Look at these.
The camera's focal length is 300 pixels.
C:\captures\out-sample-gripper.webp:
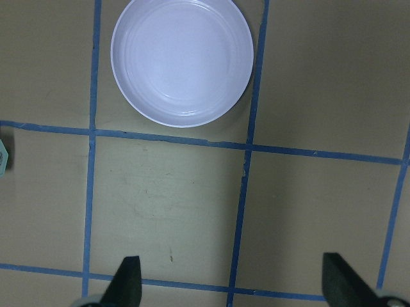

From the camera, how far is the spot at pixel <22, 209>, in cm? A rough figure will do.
Roughly 48 centimeters.
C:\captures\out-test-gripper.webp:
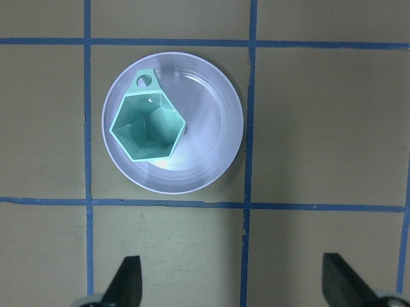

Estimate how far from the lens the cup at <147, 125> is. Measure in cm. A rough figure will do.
Its depth is about 44 centimeters.
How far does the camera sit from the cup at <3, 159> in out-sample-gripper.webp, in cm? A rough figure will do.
45 centimeters or so.
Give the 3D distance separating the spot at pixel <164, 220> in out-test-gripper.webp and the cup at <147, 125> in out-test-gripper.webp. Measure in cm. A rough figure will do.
Straight line: 15 centimeters.
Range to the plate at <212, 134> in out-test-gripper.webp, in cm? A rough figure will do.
Maybe 44 centimeters.
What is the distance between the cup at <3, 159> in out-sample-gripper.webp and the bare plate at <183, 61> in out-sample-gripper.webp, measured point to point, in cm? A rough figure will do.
Somewhere around 32 centimeters.
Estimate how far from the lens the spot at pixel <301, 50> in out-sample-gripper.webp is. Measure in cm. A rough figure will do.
About 44 centimeters from the camera.
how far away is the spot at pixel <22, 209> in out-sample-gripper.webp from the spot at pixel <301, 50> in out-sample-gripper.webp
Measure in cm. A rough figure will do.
Around 50 centimeters.
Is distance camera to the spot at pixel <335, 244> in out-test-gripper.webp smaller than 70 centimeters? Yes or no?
Yes
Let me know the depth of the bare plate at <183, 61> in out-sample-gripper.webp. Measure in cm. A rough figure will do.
I'd estimate 44 centimeters.
